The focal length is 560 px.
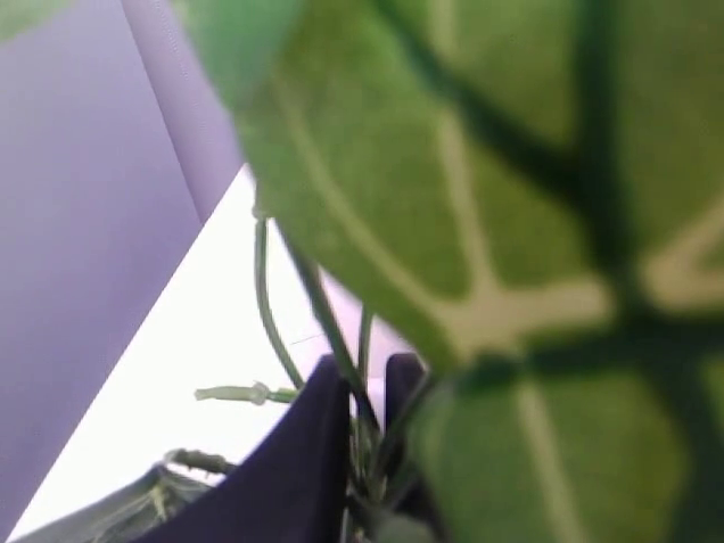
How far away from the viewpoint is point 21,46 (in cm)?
67.0

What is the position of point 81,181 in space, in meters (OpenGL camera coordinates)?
(-0.393, 0.126, -0.785)

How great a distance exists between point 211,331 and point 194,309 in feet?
0.111

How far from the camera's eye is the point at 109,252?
2.803ft

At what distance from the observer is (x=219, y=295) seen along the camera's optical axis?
1.516ft

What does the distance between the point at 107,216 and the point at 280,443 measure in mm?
854

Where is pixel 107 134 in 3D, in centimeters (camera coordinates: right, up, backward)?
(-37.9, 20.4, -83.3)

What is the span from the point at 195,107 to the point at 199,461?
84.0cm

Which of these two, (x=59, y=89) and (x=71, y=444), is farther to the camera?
(x=59, y=89)

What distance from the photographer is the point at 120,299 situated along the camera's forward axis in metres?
0.886

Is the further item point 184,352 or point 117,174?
point 117,174

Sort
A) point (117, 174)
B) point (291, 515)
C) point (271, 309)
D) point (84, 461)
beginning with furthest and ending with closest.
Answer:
point (117, 174), point (271, 309), point (84, 461), point (291, 515)

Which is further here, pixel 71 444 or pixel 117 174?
pixel 117 174

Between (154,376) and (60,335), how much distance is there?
44.1cm

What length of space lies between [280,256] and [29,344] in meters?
0.424

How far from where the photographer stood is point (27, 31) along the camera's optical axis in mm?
680

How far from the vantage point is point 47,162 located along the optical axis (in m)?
0.722

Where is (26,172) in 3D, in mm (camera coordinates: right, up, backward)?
(-413, 122, -691)

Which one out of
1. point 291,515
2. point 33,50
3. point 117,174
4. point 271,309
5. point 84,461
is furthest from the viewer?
point 117,174

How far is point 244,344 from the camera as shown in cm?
41.7

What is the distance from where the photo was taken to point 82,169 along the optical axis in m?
0.786

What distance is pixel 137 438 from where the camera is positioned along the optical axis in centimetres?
36.9

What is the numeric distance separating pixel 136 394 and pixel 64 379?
45.9cm
